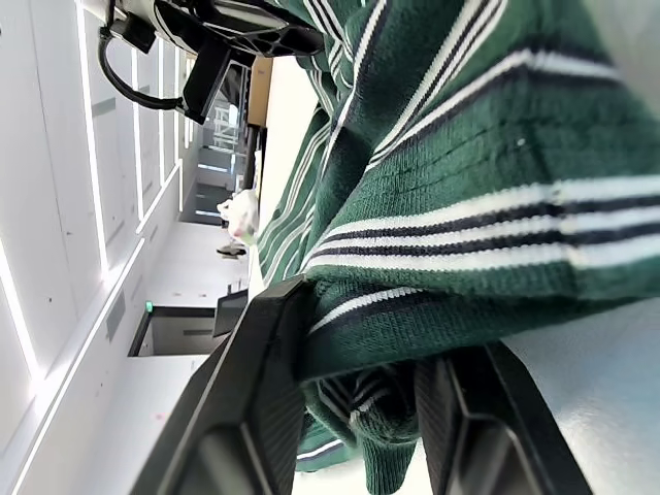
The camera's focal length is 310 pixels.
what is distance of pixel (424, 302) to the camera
About 6.1 cm
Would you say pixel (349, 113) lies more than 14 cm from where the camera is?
Nope
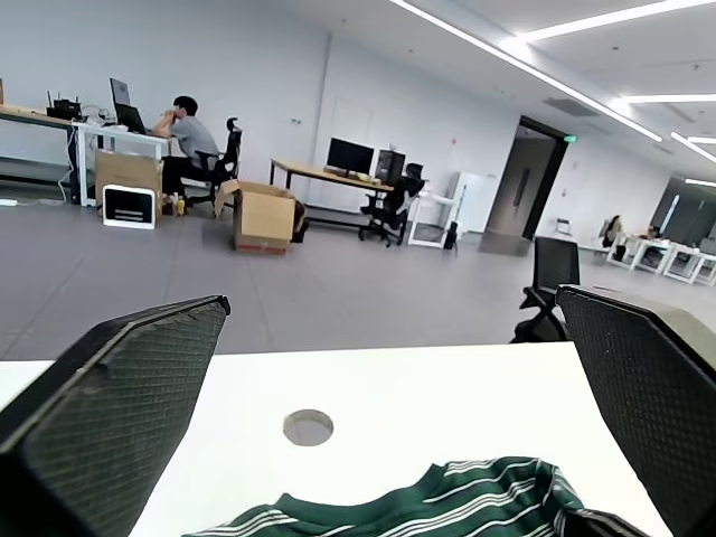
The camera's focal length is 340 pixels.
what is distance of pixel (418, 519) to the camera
About 29.7 cm
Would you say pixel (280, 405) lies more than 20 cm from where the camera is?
Yep
